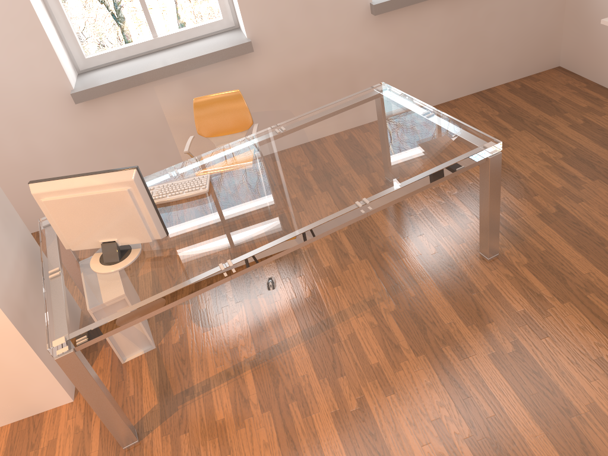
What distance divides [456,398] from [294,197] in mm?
1193

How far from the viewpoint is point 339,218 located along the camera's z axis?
2.38m

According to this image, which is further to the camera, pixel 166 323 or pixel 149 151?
pixel 149 151

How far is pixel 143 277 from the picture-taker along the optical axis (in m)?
2.30

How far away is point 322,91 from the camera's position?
4279mm

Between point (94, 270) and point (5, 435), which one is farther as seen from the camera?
point (5, 435)

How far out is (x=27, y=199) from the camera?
13.5 feet

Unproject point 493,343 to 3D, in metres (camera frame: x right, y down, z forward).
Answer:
(0.92, 0.56, 2.57)

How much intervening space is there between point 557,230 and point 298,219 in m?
1.66

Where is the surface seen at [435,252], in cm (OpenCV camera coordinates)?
(79, 15, 315)

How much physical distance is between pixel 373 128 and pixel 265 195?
770 millimetres

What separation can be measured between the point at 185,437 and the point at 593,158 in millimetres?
3113

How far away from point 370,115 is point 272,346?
1433 millimetres

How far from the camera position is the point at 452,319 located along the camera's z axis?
273cm

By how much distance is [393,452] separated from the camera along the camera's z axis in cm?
224

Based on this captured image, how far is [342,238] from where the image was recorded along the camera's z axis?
135 inches

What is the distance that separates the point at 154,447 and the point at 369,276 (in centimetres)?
146

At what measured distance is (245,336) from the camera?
2.93m

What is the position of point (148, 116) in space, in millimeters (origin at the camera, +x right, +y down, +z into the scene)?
(-1190, -850, 4019)

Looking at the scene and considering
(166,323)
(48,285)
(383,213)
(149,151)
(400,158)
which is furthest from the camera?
(149,151)

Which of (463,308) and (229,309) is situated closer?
(463,308)

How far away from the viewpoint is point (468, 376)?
2.45 meters

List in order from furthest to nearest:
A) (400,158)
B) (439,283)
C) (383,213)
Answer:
(383,213) → (439,283) → (400,158)
